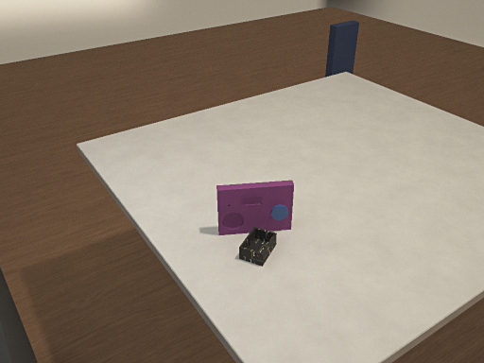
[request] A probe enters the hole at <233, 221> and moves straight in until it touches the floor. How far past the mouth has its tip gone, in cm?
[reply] 0.8
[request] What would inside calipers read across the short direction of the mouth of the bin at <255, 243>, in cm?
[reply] 4.7
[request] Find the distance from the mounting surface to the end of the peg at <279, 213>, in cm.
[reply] 0.7
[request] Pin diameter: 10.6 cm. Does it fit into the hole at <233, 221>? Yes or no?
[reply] No
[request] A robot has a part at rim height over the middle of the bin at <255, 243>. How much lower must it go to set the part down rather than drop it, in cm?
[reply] 2.9
